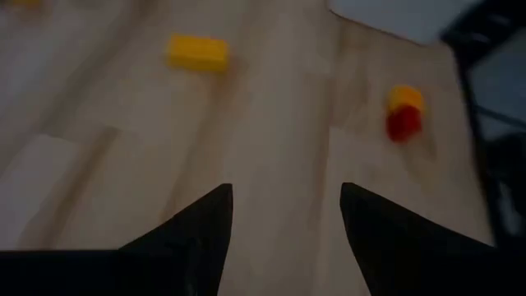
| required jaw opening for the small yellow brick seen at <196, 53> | 35 mm |
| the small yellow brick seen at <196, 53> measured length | 64 mm |
